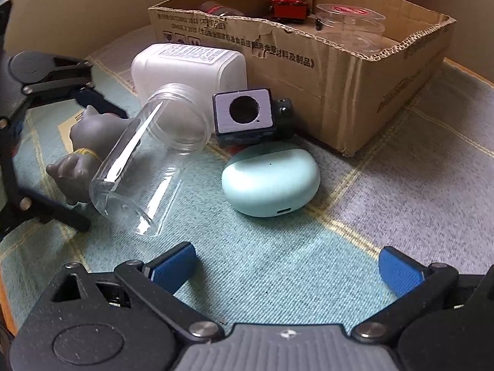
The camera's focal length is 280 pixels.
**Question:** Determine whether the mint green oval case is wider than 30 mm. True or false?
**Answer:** true

